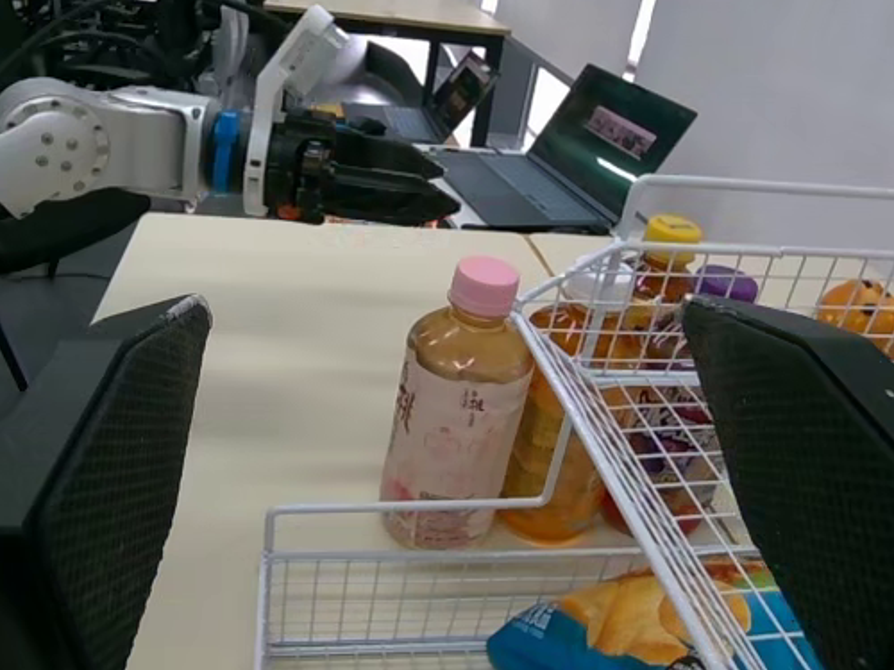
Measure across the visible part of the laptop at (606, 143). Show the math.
Real span ≈ 38.8 cm
Opposite edges: (477, 213), (679, 104)
Span in the image = sqrt((679 - 477)^2 + (213 - 104)^2) = 230 px
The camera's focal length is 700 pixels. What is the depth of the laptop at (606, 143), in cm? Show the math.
Distance = focal length * real span / span in the image = 700 * 38.8 / 230 = 118.1 cm
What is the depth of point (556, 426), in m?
0.347
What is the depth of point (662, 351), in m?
0.346
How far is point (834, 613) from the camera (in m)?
0.070
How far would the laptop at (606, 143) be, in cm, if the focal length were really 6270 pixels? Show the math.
Distance = focal length * real span / span in the image = 6270 * 38.8 / 230 = 1057.7 cm
